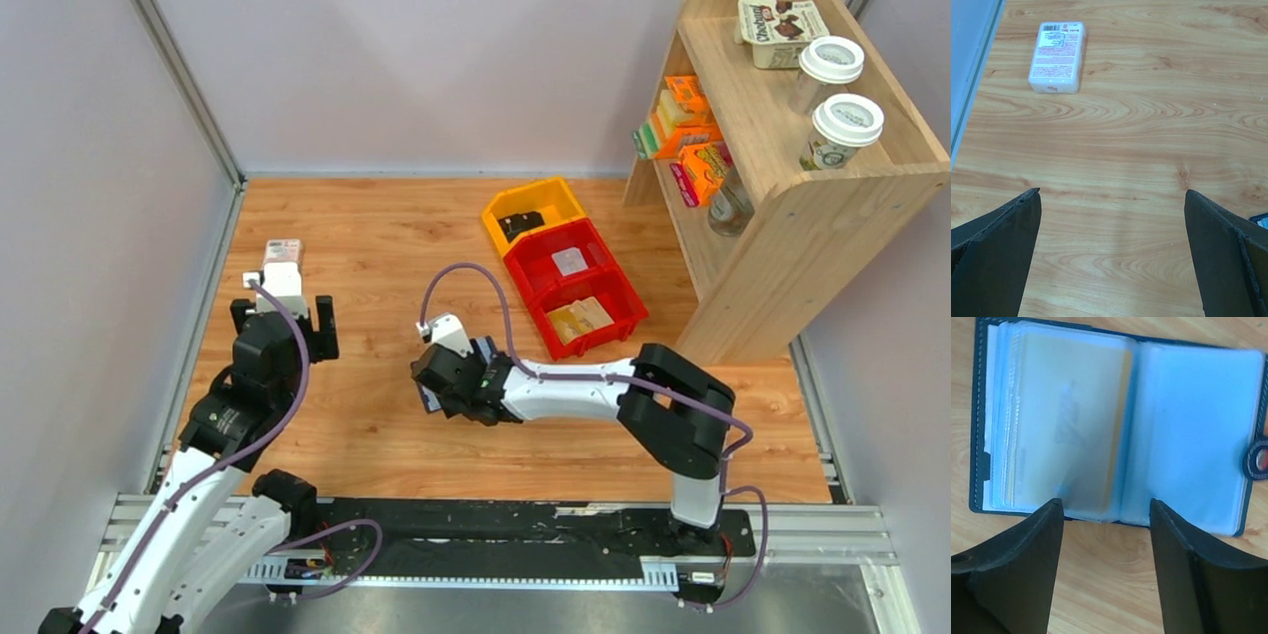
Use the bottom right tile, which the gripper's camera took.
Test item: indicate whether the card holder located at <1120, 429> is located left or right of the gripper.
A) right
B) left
A
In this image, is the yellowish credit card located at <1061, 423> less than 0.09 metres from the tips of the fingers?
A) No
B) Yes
B
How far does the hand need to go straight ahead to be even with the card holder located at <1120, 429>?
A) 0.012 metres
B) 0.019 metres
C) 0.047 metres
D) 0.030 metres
D
